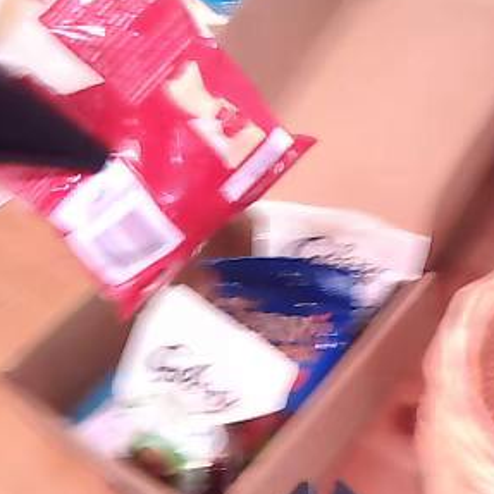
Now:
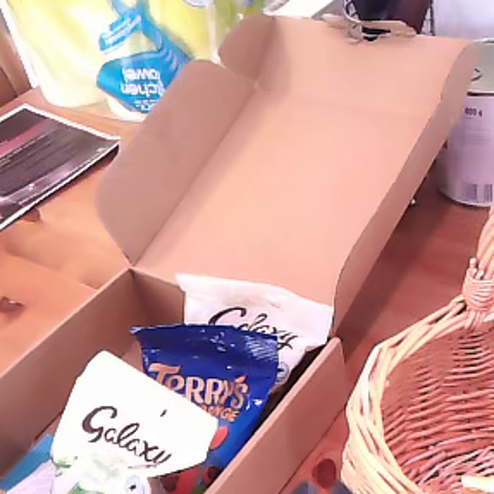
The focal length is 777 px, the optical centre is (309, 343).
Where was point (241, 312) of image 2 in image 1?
[327, 241]
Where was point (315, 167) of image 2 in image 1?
[410, 75]
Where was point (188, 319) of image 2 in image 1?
[270, 249]
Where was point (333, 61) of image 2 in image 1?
out of view
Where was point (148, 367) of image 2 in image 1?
[227, 301]
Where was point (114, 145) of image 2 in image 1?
hidden
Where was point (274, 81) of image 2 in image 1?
out of view
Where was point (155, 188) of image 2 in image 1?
hidden
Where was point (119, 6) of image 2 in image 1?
out of view
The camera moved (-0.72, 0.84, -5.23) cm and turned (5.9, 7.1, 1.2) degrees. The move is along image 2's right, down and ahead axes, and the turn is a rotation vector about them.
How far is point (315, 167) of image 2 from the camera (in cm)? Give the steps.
In image 1: (410, 75)
Lens distortion: small
Corrected for the turn = (410, 75) rotated by (-5.9, -7.1, -1.2) degrees = (307, 163)
Parallax in x = 307 − 315 = -8 px, too small to triangulate
Estimated depth ≈ 61.3 cm
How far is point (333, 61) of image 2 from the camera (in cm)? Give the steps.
In image 1: out of view, so can't triangulate
Estimated depth ≈ 64.9 cm
